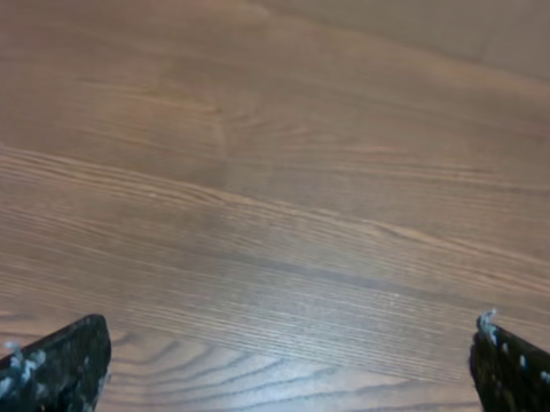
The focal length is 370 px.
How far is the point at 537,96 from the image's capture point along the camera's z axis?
0.605m

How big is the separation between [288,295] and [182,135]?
224mm

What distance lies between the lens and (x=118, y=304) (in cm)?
33.1

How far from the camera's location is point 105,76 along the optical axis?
1.556ft

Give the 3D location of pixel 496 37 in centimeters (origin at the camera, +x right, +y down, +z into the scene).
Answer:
(36.9, -28.2, 59.6)

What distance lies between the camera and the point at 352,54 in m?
0.582

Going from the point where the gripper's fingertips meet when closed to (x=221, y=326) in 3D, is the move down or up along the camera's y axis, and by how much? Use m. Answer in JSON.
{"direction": "down", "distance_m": 0.074}

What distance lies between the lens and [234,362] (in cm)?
31.9

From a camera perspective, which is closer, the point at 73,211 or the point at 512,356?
the point at 512,356

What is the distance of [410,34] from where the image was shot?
61.7 cm

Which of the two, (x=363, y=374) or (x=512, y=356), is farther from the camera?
(x=363, y=374)

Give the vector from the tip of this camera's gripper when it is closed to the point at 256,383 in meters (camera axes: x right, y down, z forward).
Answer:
(-0.020, 0.116, 0.217)

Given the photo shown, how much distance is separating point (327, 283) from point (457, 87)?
1.372ft

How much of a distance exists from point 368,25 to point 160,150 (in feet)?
1.373

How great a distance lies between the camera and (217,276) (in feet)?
1.173

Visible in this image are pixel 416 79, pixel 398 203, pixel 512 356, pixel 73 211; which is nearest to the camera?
pixel 512 356

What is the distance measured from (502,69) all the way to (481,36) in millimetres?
78

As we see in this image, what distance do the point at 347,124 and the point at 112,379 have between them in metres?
0.388

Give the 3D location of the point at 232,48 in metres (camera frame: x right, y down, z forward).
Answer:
(-0.061, -0.228, 0.542)

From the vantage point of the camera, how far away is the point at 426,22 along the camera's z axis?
595mm

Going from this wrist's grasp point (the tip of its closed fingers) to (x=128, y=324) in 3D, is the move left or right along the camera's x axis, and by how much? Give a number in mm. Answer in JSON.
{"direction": "left", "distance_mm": 129}

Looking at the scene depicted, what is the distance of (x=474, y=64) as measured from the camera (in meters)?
0.625

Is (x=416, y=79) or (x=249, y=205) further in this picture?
(x=416, y=79)

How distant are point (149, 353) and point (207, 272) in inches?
3.31

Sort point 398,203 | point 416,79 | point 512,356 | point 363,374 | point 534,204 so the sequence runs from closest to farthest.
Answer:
point 512,356, point 363,374, point 398,203, point 534,204, point 416,79

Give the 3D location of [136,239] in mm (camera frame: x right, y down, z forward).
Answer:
(-132, 33, 365)

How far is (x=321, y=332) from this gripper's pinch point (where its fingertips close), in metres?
0.265
